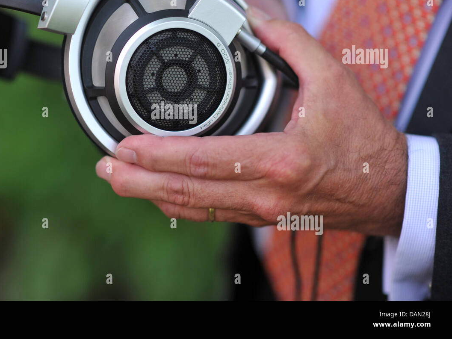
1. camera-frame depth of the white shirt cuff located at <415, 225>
35.3 centimeters.
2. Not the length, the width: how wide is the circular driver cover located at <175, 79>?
5.4 centimeters.
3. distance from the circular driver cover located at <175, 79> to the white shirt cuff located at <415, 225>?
17.1 centimeters.
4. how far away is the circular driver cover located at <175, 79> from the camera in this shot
31.0 centimeters.
